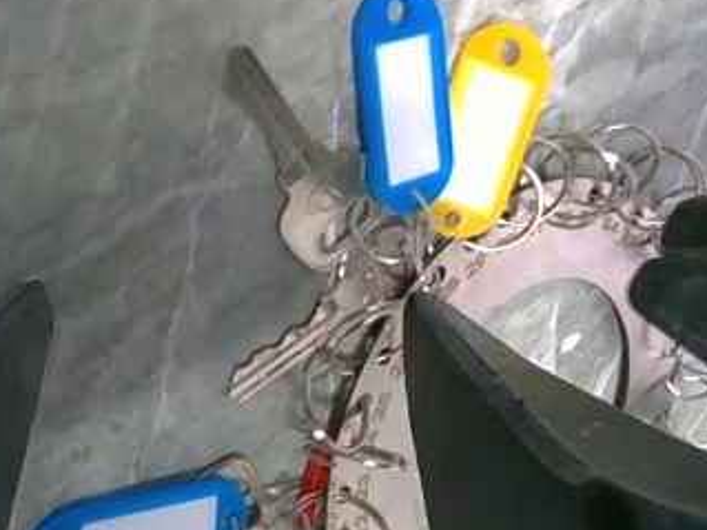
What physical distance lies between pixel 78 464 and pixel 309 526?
0.212ft

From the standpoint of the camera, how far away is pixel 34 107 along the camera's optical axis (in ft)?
0.45

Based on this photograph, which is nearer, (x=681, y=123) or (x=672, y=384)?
(x=681, y=123)

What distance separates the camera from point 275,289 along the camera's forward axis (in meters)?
0.18

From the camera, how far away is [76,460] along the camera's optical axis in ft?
0.54

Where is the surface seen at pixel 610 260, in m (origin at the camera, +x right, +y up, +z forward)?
(0.071, 0.002, 0.253)

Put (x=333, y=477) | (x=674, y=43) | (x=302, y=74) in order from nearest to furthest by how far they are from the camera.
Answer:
(x=302, y=74), (x=333, y=477), (x=674, y=43)

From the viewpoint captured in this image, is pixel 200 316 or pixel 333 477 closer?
pixel 200 316

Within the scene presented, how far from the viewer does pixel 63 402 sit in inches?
6.24

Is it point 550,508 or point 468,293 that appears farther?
point 468,293

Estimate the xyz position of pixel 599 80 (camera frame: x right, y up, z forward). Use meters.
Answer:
(0.062, 0.047, 0.226)

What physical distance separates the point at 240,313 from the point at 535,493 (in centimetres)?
10.3

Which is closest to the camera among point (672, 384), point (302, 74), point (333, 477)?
point (302, 74)

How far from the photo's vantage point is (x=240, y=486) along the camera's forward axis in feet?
0.62

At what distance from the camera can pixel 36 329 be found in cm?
14.2

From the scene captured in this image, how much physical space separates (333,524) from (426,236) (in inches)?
2.85

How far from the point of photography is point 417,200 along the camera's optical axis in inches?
7.49

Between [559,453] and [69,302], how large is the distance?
0.325 feet

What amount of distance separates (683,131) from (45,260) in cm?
18.7

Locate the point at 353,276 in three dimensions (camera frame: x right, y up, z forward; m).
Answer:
(0.000, -0.002, 0.194)

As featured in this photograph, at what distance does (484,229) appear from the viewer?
0.20 m

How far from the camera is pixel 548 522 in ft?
0.26
